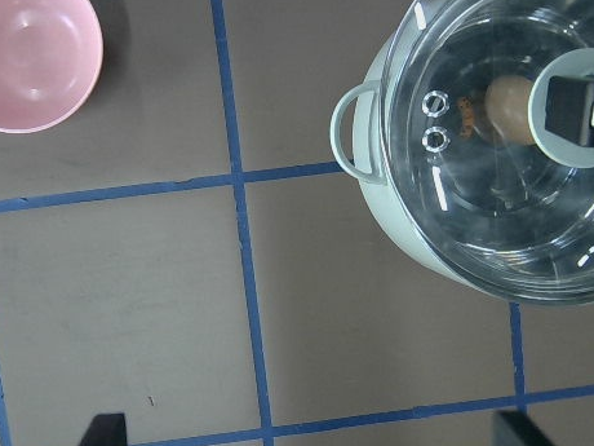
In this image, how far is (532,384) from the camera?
1.891 ft

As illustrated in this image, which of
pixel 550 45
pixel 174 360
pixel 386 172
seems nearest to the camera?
pixel 386 172

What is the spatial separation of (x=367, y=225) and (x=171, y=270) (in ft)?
0.597

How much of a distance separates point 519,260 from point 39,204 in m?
0.404

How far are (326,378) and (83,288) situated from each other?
0.776 ft

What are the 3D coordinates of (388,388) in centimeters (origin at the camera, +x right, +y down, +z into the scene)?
(8.4, 15.3, 56.5)

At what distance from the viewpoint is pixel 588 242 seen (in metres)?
0.472

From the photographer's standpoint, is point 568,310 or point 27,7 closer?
point 27,7

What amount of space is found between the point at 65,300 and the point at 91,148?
140mm

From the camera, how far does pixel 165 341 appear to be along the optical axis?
54.2 centimetres

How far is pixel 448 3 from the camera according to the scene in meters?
0.399

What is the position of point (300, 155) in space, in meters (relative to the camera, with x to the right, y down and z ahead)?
(0.003, -0.060, 0.533)

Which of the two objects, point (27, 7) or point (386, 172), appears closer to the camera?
point (386, 172)

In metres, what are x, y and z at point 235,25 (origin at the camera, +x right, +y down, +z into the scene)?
(-0.053, -0.172, 0.514)

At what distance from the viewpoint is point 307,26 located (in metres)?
0.520

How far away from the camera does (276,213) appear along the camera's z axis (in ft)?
1.762

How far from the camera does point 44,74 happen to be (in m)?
0.497

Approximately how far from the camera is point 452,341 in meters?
0.565

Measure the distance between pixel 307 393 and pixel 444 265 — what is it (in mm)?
212

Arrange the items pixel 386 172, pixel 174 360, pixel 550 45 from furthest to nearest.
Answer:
pixel 174 360 > pixel 550 45 > pixel 386 172

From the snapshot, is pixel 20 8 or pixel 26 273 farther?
pixel 26 273

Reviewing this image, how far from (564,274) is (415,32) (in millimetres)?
206

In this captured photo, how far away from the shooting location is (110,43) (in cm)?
50.6
